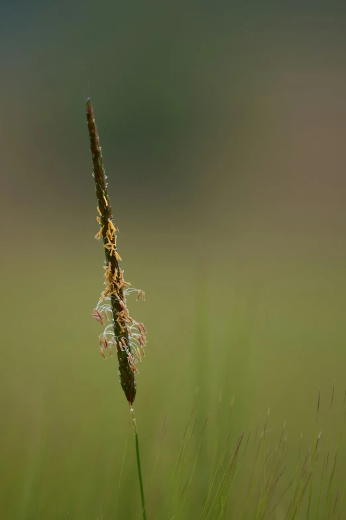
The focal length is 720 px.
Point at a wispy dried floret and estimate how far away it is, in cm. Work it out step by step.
Location: (113, 282)
Opposite edges: (89, 102), (132, 402)
Span in pixels = sqrt((132 - 89)^2 + (402 - 102)^2) = 303 px
Actual span: about 8.0 cm
Distance from the camera = focal length * actual span / span in pixels = 720 * 8.0 / 303 = 19.0 cm
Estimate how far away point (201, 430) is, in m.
0.255
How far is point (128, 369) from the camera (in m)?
0.192
